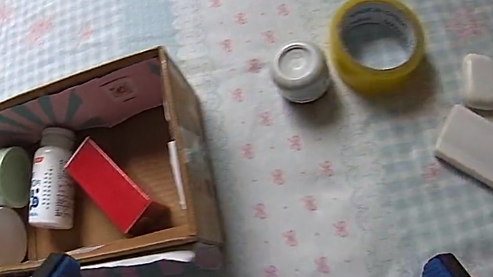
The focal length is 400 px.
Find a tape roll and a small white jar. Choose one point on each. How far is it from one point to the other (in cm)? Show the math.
Tape roll: at (377, 54), depth ≈ 40.3 cm
Small white jar: at (300, 71), depth ≈ 36.6 cm
Offset in the image plane ≈ 9.2 cm
Depth offset = 40.3 - 36.6 = 3.7 cm
Straight-line distance = sqrt(offset in the image plane^2 + depth offset^2) = sqrt(9.2^2 + 3.7^2) = 9.9 cm
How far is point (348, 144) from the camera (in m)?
0.381
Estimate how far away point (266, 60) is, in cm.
42.3
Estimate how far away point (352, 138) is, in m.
0.382
